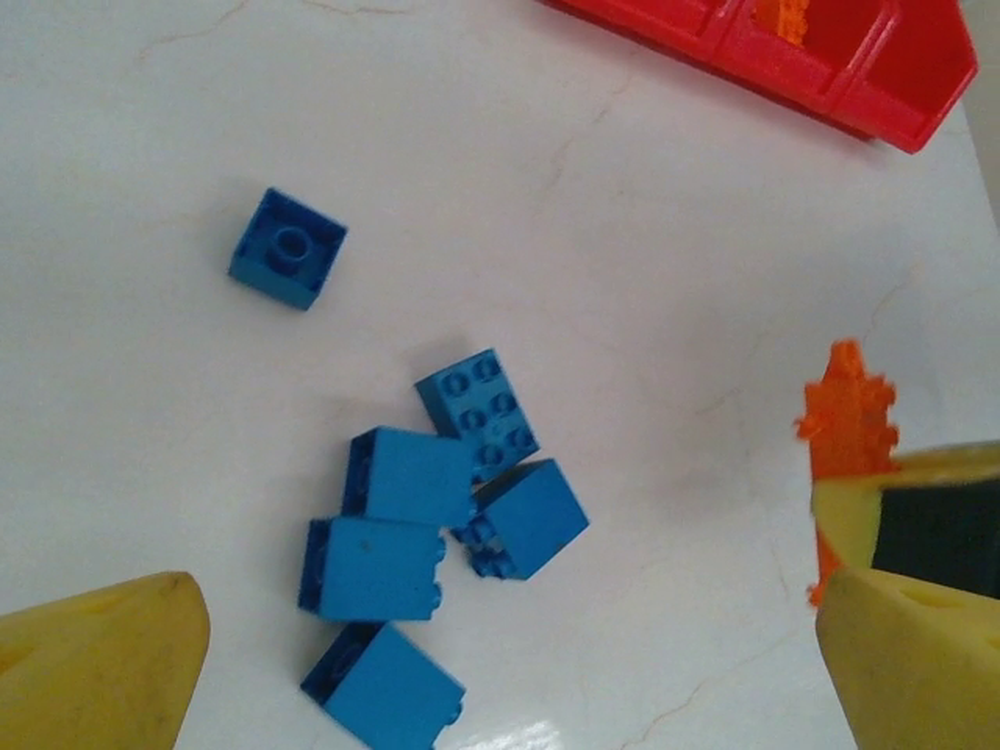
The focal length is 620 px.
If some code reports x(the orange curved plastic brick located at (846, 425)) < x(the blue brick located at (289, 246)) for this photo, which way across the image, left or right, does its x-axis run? left
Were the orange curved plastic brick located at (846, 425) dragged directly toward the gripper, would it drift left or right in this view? left
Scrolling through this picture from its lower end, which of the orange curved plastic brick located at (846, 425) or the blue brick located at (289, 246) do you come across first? the orange curved plastic brick
